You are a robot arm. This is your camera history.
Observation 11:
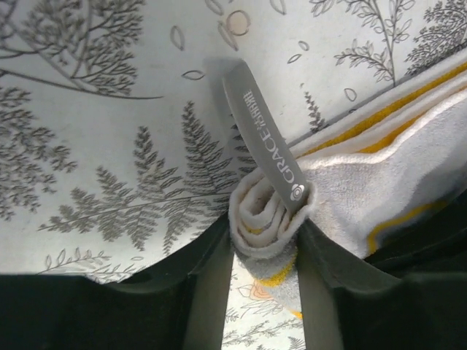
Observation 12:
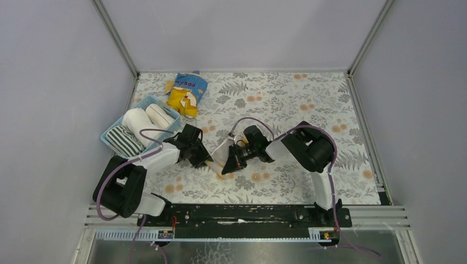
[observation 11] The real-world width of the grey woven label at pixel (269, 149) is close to 1.2 cm.
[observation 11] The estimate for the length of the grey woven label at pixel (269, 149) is 5.8 cm.
